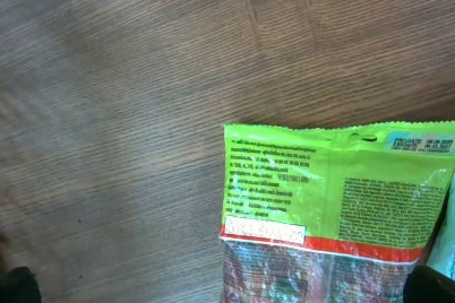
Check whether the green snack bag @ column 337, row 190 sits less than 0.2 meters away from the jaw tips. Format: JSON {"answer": true}
